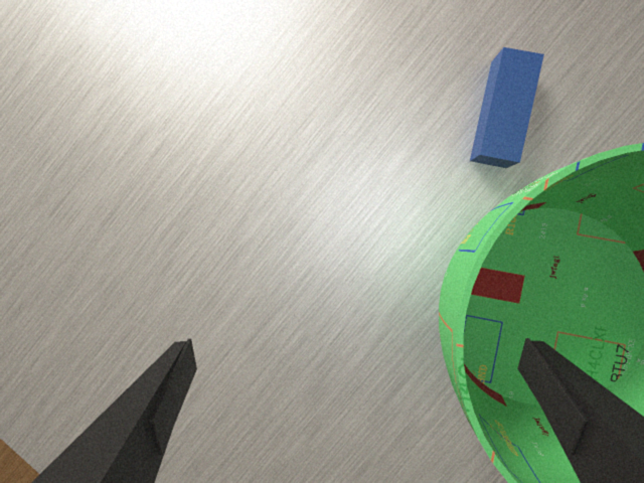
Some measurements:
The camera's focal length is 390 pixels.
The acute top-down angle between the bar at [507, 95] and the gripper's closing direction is 78°.
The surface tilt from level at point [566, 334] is 0°.
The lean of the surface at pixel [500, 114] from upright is 90°.
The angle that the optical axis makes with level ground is 86°.
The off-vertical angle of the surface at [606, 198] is 14°.
